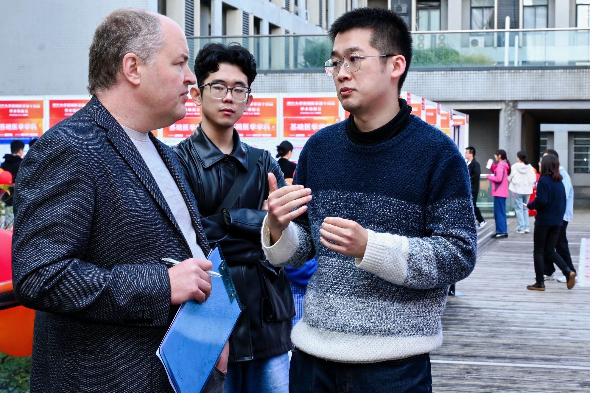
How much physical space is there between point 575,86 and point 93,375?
26080 millimetres

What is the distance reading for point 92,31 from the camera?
26.4 m

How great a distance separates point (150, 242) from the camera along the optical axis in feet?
6.86

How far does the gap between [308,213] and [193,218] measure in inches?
18.0

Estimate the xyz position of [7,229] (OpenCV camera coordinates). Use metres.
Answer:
(-1.16, 0.13, 3.40)

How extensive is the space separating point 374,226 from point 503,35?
25555 mm

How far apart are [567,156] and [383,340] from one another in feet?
161

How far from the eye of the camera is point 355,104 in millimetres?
2409

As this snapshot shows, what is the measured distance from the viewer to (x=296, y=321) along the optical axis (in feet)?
14.2

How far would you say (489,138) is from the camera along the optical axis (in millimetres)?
32794

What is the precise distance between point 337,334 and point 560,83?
25.7 meters

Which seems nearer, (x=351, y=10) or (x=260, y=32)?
(x=351, y=10)

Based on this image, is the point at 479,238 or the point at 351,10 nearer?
the point at 351,10

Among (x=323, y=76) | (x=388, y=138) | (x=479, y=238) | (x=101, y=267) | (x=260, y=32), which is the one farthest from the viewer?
(x=260, y=32)

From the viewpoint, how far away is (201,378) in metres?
2.15

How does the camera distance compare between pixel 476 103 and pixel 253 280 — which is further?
pixel 476 103

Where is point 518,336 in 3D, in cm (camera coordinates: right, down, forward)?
(217, 136, 788)

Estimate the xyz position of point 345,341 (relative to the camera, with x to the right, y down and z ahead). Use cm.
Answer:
(14, 41, 235)

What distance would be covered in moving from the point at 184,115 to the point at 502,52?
25.9 m

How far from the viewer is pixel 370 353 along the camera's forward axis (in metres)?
2.32

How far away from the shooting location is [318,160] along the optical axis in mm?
2568

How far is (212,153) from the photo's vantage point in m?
3.16

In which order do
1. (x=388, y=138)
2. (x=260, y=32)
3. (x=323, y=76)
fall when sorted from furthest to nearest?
(x=260, y=32) → (x=323, y=76) → (x=388, y=138)
